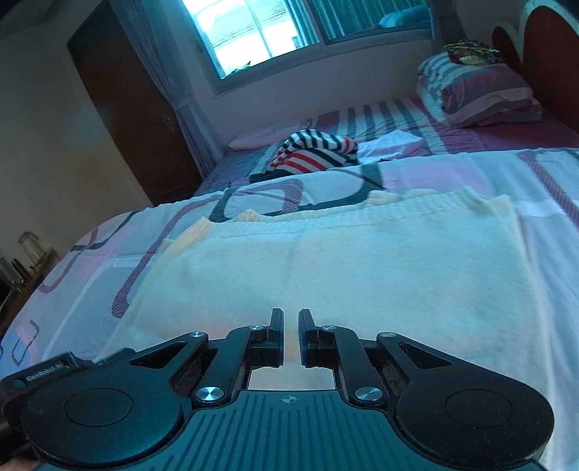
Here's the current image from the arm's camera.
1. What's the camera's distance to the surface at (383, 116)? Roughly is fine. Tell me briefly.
Estimated at 1.23 m.
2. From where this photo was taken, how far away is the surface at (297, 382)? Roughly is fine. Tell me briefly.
It's 0.17 m away.
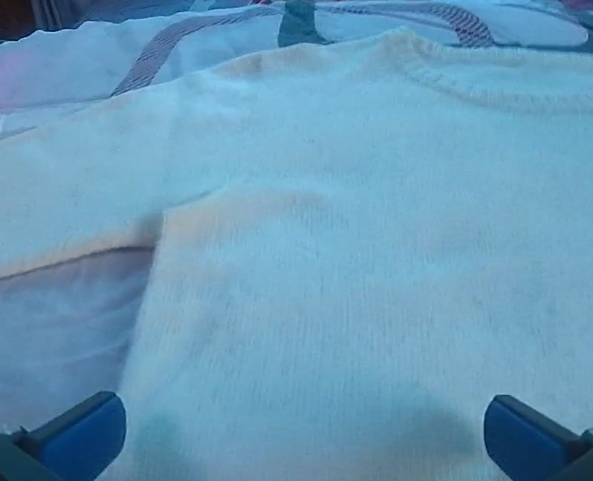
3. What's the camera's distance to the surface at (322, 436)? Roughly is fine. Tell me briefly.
Estimated at 0.16 m.
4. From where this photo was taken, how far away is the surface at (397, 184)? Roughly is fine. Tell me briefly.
It's 0.24 m away.
